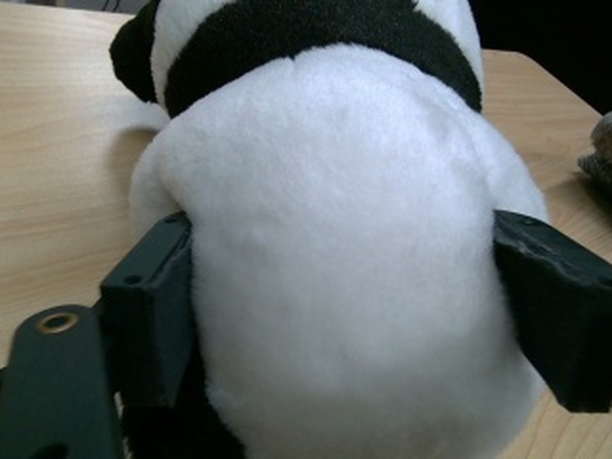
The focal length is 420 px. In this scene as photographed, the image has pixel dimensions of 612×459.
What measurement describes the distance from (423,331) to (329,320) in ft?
0.06

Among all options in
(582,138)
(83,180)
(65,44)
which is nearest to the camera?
(83,180)

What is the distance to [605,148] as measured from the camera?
1.140ft

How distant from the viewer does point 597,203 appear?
375mm

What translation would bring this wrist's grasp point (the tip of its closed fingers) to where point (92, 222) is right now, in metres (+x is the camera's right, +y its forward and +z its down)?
(-0.102, 0.068, -0.005)

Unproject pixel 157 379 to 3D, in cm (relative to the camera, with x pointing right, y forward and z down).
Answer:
(-2.4, 6.8, 2.5)

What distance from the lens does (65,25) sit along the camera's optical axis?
26.2 centimetres

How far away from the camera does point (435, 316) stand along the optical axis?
0.08m

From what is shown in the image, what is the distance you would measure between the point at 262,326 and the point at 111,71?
23.4cm

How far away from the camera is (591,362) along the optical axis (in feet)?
0.22

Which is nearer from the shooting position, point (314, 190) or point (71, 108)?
point (314, 190)

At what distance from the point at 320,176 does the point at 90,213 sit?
0.14 metres

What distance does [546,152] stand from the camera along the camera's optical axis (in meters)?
0.41

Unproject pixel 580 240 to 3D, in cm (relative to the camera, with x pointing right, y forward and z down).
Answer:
(21.4, 32.2, 0.8)

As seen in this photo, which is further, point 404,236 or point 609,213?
point 609,213

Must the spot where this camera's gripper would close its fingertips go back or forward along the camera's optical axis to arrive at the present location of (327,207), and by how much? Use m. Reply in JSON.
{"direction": "back", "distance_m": 0.035}

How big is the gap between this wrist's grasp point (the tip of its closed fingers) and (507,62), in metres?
0.56

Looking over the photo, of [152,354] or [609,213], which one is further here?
[609,213]

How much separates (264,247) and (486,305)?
44 mm

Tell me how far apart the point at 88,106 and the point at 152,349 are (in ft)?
0.67

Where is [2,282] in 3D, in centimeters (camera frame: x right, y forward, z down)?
(-11.1, 15.1, 1.9)

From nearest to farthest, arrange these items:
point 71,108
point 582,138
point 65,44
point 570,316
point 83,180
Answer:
point 570,316 < point 83,180 < point 71,108 < point 65,44 < point 582,138

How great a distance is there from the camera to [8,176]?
7.06 inches

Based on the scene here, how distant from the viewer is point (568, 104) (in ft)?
1.75

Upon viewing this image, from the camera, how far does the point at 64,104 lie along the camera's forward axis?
0.22m

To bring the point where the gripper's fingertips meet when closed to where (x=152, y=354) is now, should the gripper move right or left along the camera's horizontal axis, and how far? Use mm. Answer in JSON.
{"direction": "left", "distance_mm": 34}
